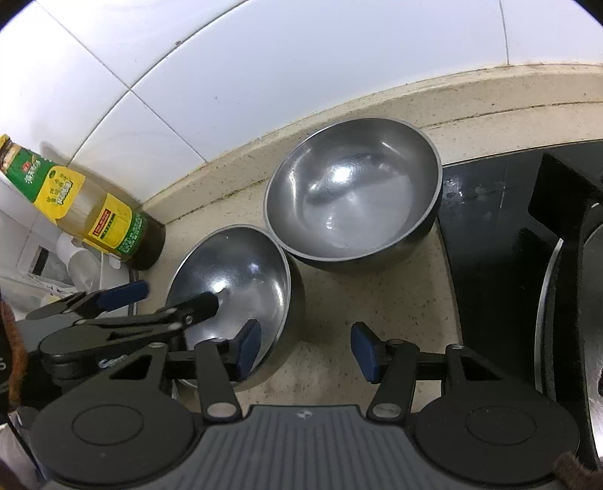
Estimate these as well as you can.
[request] Give me the direct distance from the point at x=482, y=173 to the black hob @ x=490, y=234. Use cm. Just the number.
[reply] 5.3
[request] At what distance from the camera does the black hob @ x=490, y=234 appear in cm? Just the number.
[reply] 15.8
[request] Need depth of the point at x=164, y=242 from the camera. Use cm. Just the number.
[reply] 34.2
[request] Estimate the camera's range to the point at x=516, y=315. Use cm. Just the number.
[reply] 13.1
[request] depth from camera for the point at x=482, y=173
Use cm. Just the number.
[reply] 17.7
